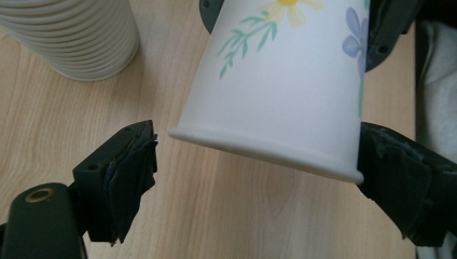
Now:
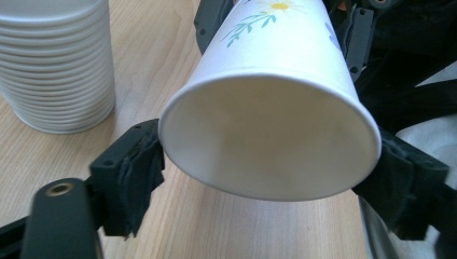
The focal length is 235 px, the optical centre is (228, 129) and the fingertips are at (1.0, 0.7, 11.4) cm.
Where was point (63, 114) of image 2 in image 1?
[89, 63]
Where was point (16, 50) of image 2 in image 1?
[15, 3]
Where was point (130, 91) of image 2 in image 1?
[153, 22]
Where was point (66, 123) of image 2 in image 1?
[95, 70]
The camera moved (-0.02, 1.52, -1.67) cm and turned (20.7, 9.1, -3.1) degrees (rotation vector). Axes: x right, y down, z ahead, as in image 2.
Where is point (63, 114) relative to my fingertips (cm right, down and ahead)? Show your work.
Same point in image 1: (89, 63)
Lens distortion: small
Corrected for the turn = (89, 63) rotated by (-20.7, -9.1, 3.1) degrees = (42, 138)
Parallax in y = 138 - 114 = 24 px
Pixels from centre = 138 - 129 = 9 px
Depth = (focal length * move down - pixels from centre * move ahead) / parallax = (235 * 1.52 - 9 * (-1.67)) / 24 = (357.2 - (-15.03)) / 24 = 372.23 / 24 = 15.5 cm
Right of the camera = (x - centre x) * depth / focal length = (63 - 228) * 15.5 / 235 = -10.9 cm
Down from the camera = (y - centre y) * depth / focal length = (114 - 129) * 15.5 / 235 = -1.0 cm
Offset = (right, down, depth) - fingertips = (-10.9, -1.0, 15.5) - (1.0, 0.7, 11.4) = (-11.9, -1.7, 4.1) cm
Between the fingers? no
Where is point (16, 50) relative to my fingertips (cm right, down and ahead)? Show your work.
Same point in image 1: (15, 3)
Lens distortion: small
Corrected for the turn = (15, 3) rotated by (-20.7, -9.1, 3.1) degrees = (-22, 75)
Parallax in x = -22 - 16 = -38 px
Pixels from centre = -22 - 228 = -250 px
Depth = (focal length * move right - pixels from centre * move ahead) / parallax = (235 * (-0.02) - (-250) * (-1.67)) / (-38) = (-4.7 - 417.5) / (-38) = -422.2 / (-38) = 11.1 cm
Right of the camera = (x - centre x) * depth / focal length = (16 - 228) * 11.1 / 235 = -10.0 cm
Down from the camera = (y - centre y) * depth / focal length = (50 - 129) * 11.1 / 235 = -3.7 cm
Offset = (right, down, depth) - fingertips = (-10.0, -3.7, 11.1) - (1.0, 0.7, 11.4) = (-11.0, -4.4, -0.3) cm
Between the fingers? no
